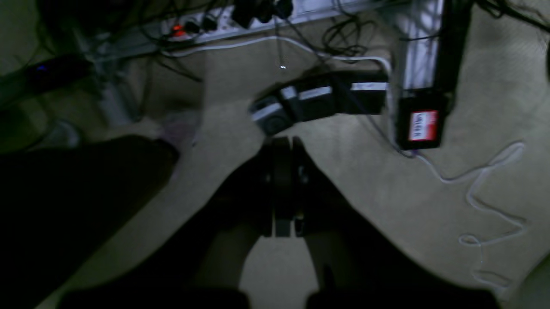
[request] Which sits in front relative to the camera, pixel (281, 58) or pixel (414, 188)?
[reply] Pixel (281, 58) is in front.
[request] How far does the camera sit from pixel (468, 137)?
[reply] The camera is 29.4 centimetres from pixel (468, 137).
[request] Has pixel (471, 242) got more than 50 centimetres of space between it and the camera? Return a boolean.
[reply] false
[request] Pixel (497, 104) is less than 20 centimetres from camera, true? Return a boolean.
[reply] false
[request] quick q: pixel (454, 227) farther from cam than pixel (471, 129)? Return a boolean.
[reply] true
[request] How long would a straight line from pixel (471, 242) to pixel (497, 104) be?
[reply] Straight line: 22.1 centimetres.
